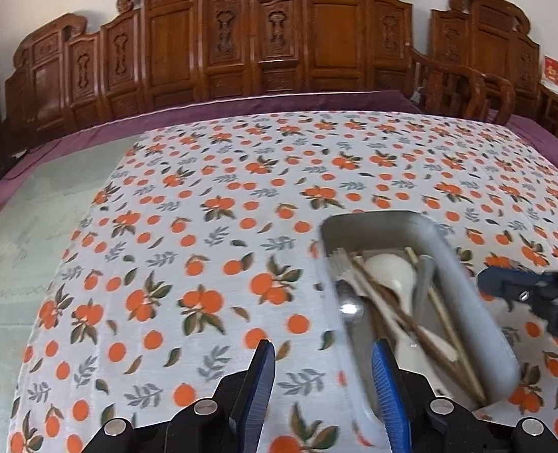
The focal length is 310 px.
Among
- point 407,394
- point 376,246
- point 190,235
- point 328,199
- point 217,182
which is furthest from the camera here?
point 217,182

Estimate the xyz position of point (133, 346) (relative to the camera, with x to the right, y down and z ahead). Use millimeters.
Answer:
(-144, 108, 260)

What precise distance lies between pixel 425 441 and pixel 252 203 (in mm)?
379

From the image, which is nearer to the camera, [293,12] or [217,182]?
[217,182]

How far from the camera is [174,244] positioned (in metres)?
0.368

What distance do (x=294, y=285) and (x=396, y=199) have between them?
0.682 feet

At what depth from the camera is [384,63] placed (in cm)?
119.6

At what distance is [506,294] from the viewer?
155 mm

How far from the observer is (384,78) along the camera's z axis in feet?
4.026

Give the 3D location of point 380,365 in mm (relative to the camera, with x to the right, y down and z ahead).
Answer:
(36, 50, 100)

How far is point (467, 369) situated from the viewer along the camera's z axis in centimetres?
21.3

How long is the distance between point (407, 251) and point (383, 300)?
94 mm

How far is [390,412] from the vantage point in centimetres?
8.0

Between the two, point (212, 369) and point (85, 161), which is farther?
point (85, 161)

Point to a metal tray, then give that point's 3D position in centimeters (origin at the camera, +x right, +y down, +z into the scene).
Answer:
(476, 299), at (16.3, 5.7, 21.5)

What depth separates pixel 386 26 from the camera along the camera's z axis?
1.124 meters

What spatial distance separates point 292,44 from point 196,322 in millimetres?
1257

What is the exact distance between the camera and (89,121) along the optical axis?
4.133 feet
